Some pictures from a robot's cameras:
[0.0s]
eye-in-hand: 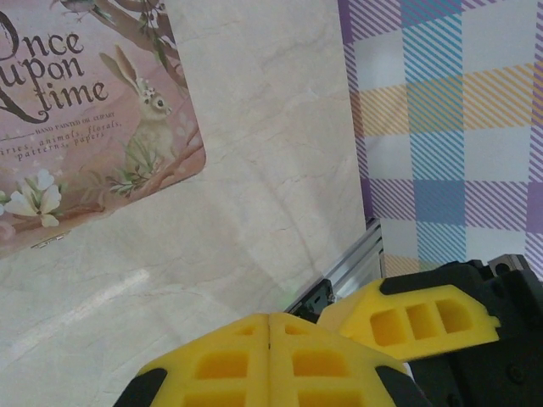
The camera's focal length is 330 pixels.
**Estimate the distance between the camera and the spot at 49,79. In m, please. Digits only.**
0.186

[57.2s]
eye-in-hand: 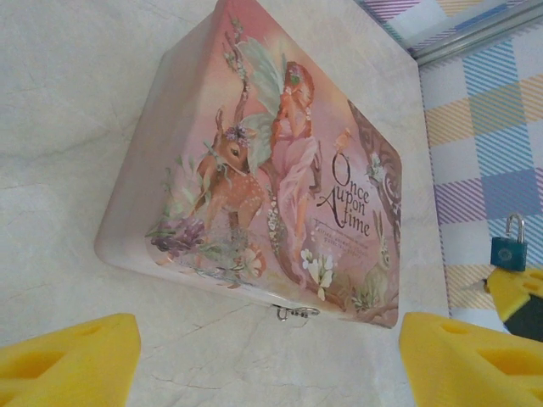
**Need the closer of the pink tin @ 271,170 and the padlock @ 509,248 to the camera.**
pink tin

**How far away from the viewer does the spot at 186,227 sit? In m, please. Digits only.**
0.153

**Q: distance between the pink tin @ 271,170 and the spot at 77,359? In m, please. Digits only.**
0.152

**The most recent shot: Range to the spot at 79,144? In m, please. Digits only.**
0.206

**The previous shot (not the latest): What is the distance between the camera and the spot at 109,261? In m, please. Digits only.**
0.302

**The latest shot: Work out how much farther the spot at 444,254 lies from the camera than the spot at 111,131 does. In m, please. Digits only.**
0.491

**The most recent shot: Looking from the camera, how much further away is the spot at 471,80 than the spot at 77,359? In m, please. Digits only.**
0.638

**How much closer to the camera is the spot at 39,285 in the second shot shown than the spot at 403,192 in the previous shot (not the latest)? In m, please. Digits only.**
0.472

